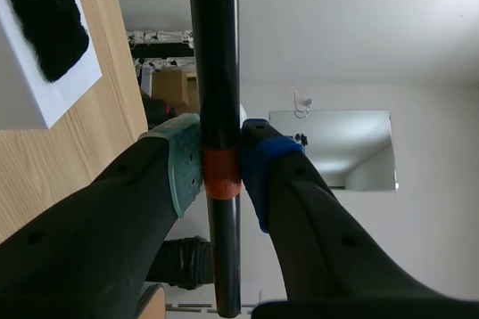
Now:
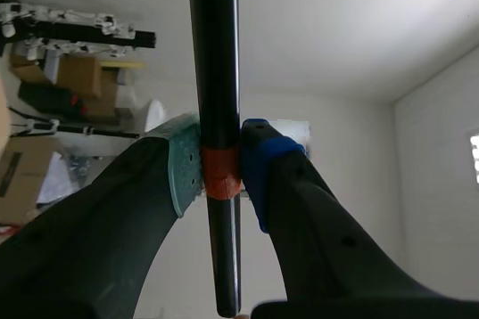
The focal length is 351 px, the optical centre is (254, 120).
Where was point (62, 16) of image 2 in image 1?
[155, 37]
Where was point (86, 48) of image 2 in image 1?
[175, 63]
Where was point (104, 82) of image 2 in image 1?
[190, 91]
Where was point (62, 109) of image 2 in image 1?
[159, 117]
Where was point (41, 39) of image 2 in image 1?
[138, 59]
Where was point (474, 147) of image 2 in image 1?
out of view
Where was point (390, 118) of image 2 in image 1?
[478, 100]
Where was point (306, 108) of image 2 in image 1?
[384, 97]
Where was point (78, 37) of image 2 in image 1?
[168, 54]
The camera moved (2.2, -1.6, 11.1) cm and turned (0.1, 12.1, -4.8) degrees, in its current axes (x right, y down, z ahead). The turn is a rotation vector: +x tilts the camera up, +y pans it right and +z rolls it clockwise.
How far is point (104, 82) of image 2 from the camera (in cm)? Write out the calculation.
Same point in image 1: (190, 91)
Lens distortion: small
With the camera's turn undone = (190, 91) rotated by (-0.1, -12.1, 4.8) degrees = (112, 81)
Shift in x = 112 - 104 = 8 px, too small to triangulate
Estimated depth: about 243.0 cm
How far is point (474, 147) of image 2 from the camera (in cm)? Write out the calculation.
Same point in image 1: out of view, so can't triangulate
Estimated depth: about 190.3 cm
